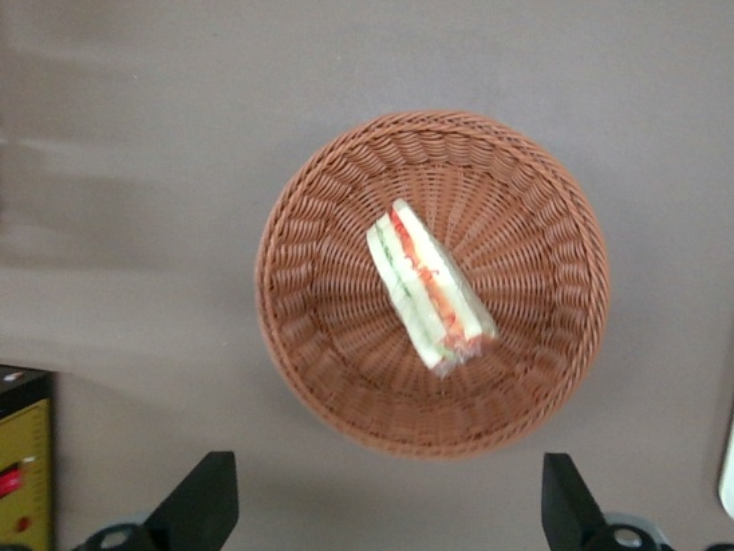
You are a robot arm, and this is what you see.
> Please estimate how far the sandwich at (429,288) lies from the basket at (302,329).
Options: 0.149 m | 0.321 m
0.149 m
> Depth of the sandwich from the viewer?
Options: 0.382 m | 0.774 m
0.382 m
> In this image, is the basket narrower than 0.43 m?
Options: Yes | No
Yes
